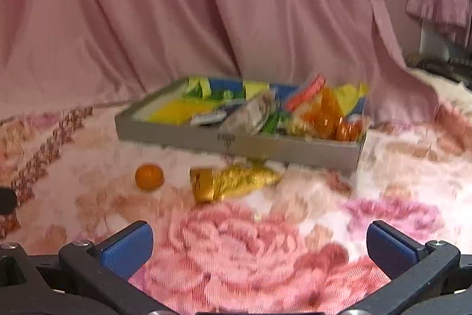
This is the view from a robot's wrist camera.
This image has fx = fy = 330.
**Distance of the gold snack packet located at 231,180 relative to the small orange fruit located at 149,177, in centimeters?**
~9.3 centimeters

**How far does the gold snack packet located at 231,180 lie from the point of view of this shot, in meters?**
0.368 meters.

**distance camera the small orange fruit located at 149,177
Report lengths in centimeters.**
Maybe 35.6 centimeters.

